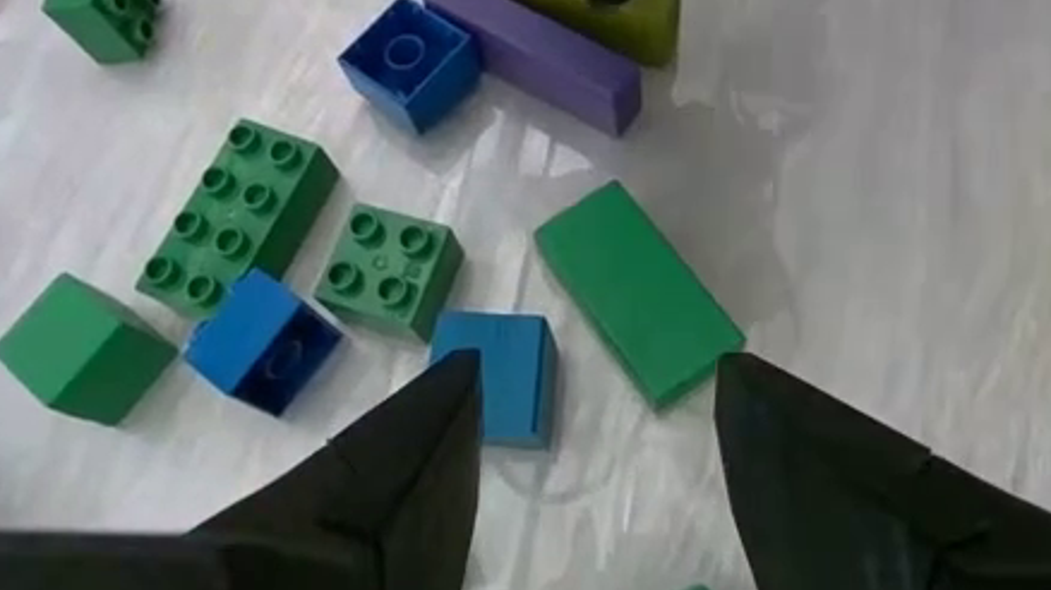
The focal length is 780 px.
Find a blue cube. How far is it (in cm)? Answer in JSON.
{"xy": [267, 336], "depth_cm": 20.4}
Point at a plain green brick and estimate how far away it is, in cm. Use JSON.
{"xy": [637, 293], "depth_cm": 21.2}
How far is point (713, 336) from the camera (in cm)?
20.4
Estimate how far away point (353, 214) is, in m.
0.226
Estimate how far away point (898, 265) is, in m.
0.217
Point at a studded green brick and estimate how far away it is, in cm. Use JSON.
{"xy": [243, 212], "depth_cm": 23.4}
